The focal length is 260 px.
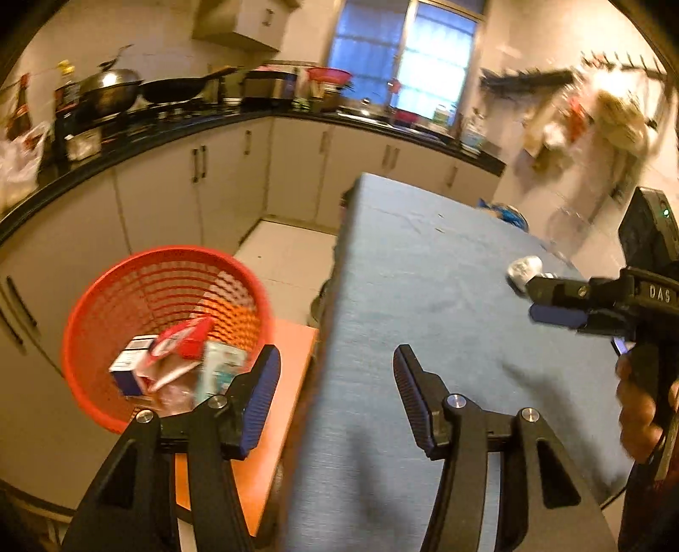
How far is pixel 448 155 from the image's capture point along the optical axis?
130.7 cm

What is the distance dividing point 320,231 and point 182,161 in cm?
115.8

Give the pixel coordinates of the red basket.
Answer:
(85, 306)

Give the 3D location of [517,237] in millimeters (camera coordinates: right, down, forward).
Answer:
(469, -120, 558)

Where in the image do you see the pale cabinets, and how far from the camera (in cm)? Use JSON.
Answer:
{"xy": [161, 191], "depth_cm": 63.7}

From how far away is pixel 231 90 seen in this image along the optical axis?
128.5 centimetres

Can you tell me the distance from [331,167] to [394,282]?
1374mm

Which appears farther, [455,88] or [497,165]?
[455,88]

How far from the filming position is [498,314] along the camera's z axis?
0.939 ft

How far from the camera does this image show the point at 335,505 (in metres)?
0.110

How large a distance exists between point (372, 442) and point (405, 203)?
1.488 feet

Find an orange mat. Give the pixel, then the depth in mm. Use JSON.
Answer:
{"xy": [289, 365], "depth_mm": 374}

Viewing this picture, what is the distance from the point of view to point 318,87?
123.5 centimetres

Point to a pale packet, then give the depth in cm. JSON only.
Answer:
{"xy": [219, 370], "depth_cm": 23.2}

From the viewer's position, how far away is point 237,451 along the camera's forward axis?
0.060 m

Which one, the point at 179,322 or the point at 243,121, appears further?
the point at 243,121

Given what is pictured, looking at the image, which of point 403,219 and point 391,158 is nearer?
point 403,219

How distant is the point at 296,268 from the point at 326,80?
4.284 ft

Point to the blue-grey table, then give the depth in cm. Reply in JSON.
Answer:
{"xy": [425, 297], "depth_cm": 27.8}

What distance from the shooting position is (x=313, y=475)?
0.124 m

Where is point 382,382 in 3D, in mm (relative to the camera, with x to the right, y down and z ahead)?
(34, 76, 186)

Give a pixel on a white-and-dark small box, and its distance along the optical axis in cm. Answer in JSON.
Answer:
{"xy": [132, 370], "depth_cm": 18.6}

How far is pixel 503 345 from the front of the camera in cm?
24.5
